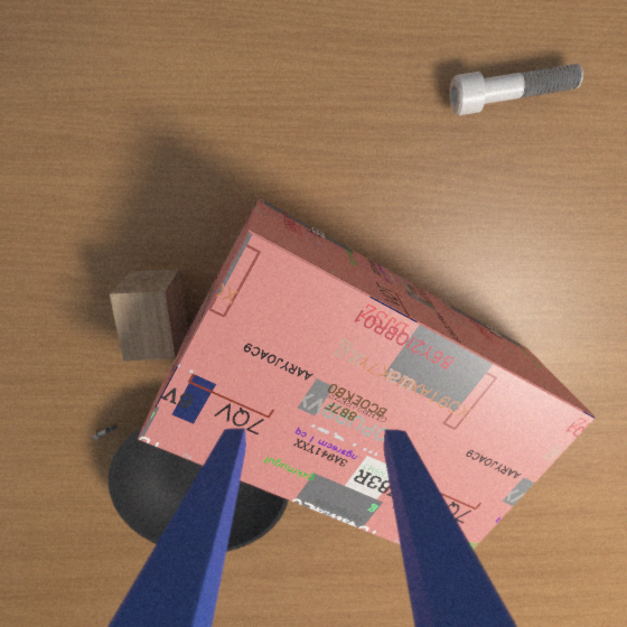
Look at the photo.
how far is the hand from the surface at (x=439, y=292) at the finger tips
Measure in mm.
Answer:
~191 mm
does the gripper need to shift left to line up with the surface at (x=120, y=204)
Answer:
yes
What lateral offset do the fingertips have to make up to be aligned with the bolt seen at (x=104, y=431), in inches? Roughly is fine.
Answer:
5 in to the left
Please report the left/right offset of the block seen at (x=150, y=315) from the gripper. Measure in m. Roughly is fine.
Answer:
0.08 m to the left
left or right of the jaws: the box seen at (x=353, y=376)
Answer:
right
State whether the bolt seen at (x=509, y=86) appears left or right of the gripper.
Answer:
right
